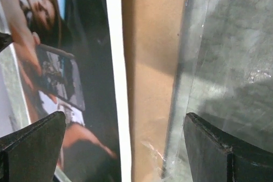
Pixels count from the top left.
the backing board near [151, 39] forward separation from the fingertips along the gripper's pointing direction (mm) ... 45
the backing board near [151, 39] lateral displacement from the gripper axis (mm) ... 18 right
